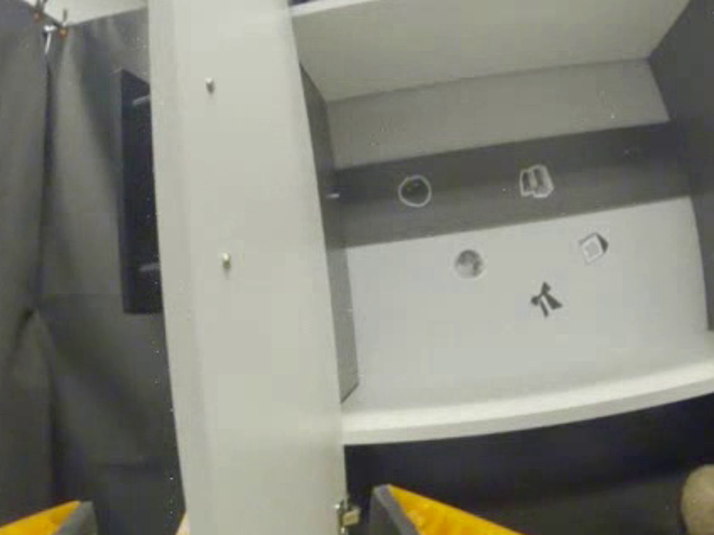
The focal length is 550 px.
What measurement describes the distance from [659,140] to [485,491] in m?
0.570

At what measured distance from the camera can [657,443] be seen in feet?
1.955

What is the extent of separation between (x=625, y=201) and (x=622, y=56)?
0.229 m

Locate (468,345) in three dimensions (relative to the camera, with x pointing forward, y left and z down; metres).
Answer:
(0.694, -0.149, 0.115)

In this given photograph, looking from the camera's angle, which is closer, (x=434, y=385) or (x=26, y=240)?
(x=434, y=385)

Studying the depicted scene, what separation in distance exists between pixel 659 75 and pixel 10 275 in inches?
50.16

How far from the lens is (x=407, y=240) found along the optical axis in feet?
2.369

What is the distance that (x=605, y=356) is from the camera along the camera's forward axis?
0.655m

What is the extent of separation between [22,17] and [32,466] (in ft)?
4.355

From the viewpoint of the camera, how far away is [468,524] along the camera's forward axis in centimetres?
13.6

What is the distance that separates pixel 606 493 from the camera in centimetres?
58.7

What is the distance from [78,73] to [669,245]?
4.428 ft

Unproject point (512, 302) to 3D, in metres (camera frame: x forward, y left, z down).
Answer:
(0.686, -0.205, 0.053)

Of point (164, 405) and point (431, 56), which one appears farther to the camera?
point (164, 405)

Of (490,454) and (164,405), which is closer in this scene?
(490,454)

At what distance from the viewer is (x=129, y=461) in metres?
1.008

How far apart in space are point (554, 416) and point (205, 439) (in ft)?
1.061

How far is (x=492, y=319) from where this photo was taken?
0.690 m

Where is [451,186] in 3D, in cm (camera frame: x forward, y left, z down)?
(71.5, -13.0, -12.0)

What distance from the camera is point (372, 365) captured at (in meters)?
0.720

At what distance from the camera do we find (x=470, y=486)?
0.642 m
